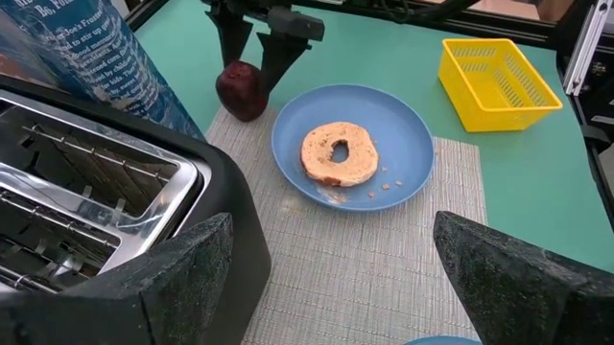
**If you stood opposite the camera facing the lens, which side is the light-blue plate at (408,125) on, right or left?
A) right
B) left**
B

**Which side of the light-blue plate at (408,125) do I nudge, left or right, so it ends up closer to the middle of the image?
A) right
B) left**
A

